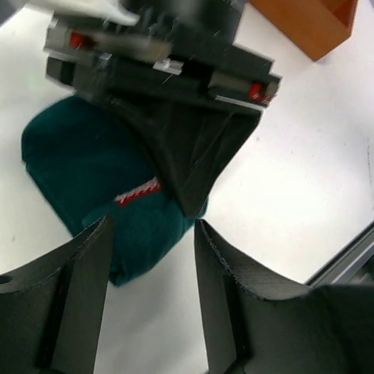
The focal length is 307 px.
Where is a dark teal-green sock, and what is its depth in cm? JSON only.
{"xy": [92, 166], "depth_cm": 20.5}
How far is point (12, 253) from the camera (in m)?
0.178
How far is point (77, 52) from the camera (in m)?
0.117
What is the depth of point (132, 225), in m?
0.183
